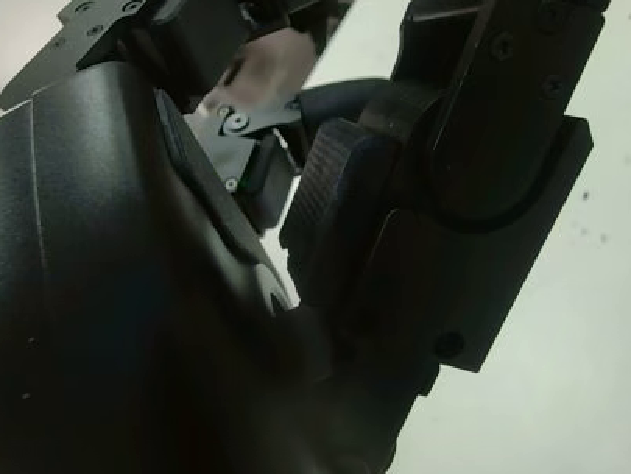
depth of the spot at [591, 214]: 17.9 centimeters
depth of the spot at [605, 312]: 16.6 centimeters
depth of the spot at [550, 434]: 17.5 centimeters
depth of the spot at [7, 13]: 222.8 centimeters
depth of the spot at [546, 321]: 18.7 centimeters
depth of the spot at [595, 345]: 16.7 centimeters
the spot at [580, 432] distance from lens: 16.5 centimeters
